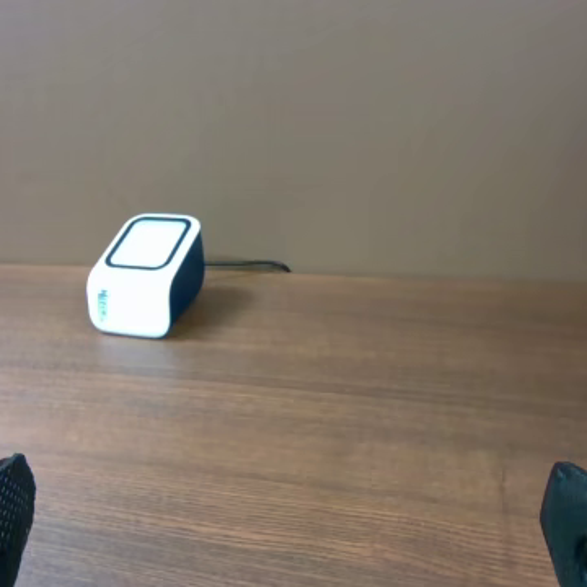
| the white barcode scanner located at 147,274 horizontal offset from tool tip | left by 13.6 centimetres |
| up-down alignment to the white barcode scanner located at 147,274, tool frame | down by 12.2 centimetres |
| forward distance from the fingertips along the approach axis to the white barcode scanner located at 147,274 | 38.8 centimetres |
